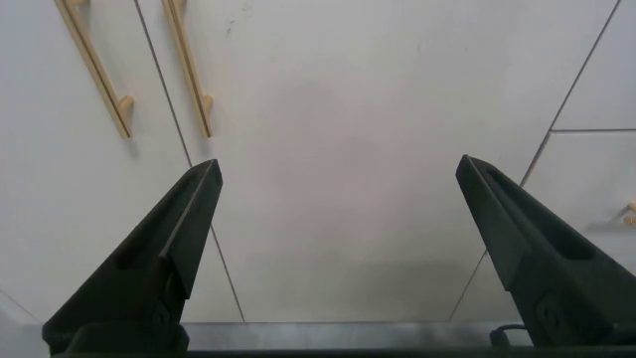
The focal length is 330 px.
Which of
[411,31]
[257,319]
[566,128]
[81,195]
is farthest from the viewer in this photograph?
[257,319]

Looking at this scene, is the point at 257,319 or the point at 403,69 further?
the point at 257,319

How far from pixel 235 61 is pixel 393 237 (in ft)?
0.988

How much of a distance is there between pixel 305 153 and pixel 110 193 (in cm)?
24.6

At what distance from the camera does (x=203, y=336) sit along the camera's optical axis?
0.737 metres

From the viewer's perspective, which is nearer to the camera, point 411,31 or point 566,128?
point 411,31

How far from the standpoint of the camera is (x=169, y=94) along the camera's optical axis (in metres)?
0.300

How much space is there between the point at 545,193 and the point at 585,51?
17.6 centimetres

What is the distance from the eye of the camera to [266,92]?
29.8cm

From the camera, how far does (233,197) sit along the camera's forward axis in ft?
1.292

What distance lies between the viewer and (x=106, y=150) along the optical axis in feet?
1.133

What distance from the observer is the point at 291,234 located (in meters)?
0.441

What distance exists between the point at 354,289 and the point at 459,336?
0.360 metres

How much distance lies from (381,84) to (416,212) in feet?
0.613

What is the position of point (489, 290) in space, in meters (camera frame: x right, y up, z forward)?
(0.295, -0.187, 0.544)

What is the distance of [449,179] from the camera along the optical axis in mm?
372

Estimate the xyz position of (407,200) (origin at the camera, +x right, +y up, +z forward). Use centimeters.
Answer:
(11.2, -2.3, 39.5)

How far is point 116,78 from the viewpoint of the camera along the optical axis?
0.289 m

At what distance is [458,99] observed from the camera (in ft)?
0.995

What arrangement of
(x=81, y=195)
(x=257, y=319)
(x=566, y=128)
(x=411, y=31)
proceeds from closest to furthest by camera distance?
(x=411, y=31)
(x=566, y=128)
(x=81, y=195)
(x=257, y=319)

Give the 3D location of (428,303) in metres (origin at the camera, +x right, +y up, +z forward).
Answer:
(0.202, -0.220, 0.575)

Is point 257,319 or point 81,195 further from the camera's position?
point 257,319

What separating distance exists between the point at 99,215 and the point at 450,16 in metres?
0.457
